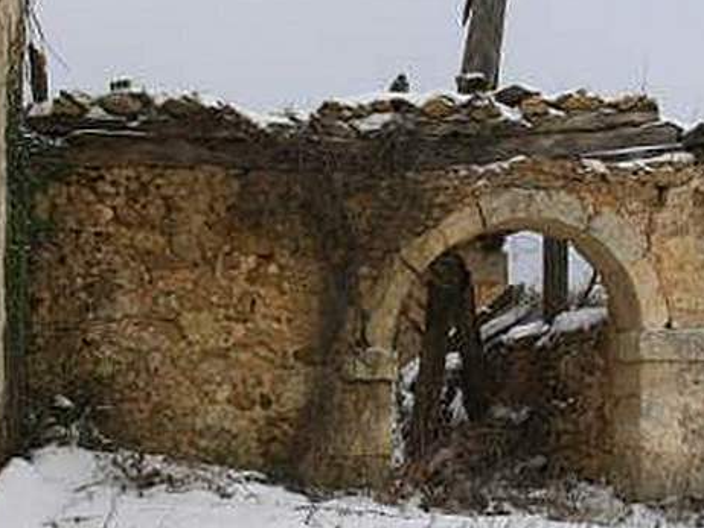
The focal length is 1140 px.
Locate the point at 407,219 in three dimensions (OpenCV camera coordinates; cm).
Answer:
(40, -32, 839)

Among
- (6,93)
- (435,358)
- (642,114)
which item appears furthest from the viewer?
(435,358)

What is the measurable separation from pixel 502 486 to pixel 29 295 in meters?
3.91

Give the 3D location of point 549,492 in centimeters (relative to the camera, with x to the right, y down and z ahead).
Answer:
(151, 175, 869)

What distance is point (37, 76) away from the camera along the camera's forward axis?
9.59 meters

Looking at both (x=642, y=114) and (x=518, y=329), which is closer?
(x=642, y=114)

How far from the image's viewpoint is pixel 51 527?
19.1ft

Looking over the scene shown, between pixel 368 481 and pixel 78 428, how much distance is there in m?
2.09

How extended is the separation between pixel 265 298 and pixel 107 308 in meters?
1.15

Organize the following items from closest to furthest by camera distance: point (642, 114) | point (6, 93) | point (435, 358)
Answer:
point (6, 93) → point (642, 114) → point (435, 358)

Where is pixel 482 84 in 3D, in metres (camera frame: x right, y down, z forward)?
(1.01, -1.39, 9.01)

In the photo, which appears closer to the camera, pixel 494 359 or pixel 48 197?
pixel 48 197

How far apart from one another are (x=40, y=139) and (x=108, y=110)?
1.75 feet

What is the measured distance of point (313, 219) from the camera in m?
8.39

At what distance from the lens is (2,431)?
6707 mm

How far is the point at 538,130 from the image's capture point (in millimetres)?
8556

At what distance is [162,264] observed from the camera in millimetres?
8200

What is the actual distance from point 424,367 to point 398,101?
368 cm

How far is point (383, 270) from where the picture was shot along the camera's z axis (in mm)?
8382

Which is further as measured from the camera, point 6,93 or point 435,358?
point 435,358

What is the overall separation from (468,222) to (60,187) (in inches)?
117

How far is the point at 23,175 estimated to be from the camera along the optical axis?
791cm

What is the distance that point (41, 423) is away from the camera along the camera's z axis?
772 cm
